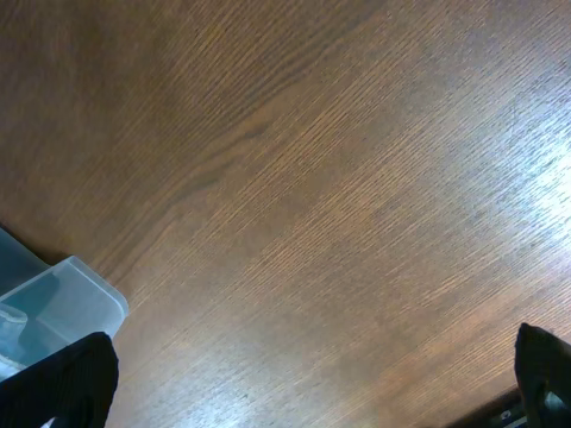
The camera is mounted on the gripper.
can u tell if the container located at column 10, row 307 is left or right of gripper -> Left
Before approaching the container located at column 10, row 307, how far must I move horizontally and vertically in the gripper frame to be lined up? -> 206 millimetres left / 103 millimetres down
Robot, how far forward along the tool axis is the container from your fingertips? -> 145 millimetres
